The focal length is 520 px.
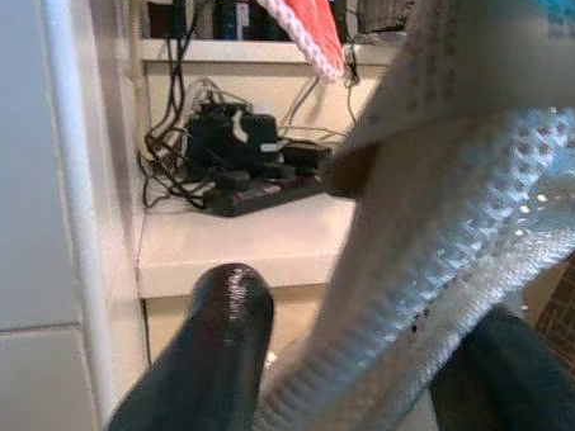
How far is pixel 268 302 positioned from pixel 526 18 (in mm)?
61

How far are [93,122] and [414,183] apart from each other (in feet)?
0.743

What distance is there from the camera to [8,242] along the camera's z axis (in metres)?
0.238

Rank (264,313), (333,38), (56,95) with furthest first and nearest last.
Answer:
1. (333,38)
2. (56,95)
3. (264,313)

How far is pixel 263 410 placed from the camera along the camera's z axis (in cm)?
9.0

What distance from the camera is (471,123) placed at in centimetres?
7.4

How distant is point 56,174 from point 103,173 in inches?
2.28

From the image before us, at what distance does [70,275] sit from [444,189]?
0.728 ft

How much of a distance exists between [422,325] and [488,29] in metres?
0.042

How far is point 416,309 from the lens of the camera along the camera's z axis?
0.074 m

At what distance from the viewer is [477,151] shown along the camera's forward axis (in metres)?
0.072

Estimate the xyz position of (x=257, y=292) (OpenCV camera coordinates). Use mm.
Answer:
(-6, 14, 94)

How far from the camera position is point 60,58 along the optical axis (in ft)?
0.739

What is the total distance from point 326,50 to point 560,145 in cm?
29.2

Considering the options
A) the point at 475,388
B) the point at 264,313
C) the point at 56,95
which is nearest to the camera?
the point at 475,388

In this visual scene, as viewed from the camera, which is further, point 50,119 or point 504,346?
point 50,119

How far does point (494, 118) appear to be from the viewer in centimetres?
7.1

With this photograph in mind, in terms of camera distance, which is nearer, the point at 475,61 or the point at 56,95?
the point at 475,61

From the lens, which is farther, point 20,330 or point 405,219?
point 20,330

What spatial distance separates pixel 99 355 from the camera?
0.888 ft

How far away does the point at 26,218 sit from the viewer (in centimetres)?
23.8

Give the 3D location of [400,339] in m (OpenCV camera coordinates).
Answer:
(0.017, 0.018, 0.075)

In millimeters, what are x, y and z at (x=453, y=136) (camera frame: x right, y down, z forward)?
(24, -11, 75)
